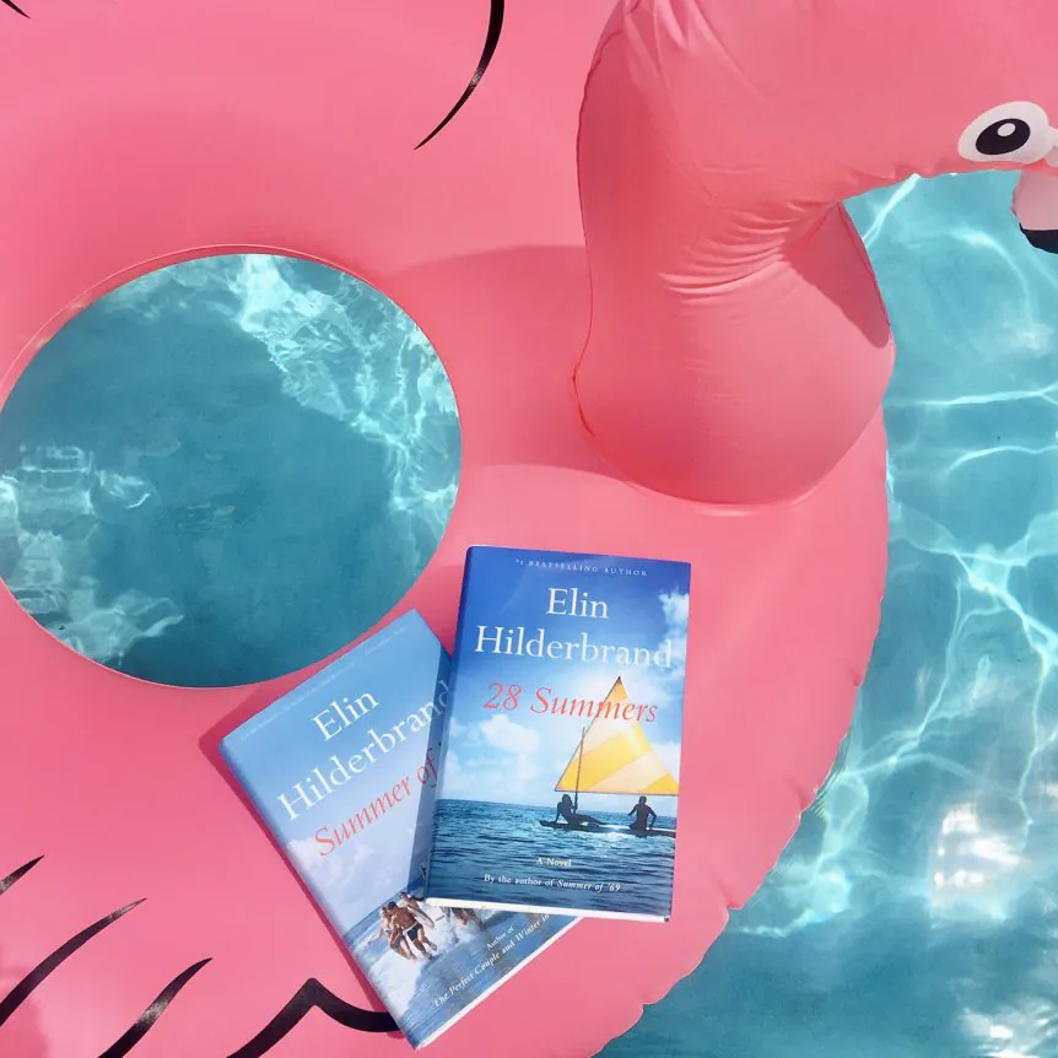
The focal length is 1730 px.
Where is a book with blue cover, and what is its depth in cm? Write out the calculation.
Position in the image: (378, 824)
Edges: (322, 673), (451, 1023)
Size in the image = √((451 − 322)² + (1023 − 673)²) = 373 px
Real size ≈ 24.3 cm
Depth = focal length × real size / size in the image = 1730 × 24.3 / 373 = 112.7 cm
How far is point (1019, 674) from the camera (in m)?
1.498
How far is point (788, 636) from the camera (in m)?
1.207
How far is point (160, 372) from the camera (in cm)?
152.8
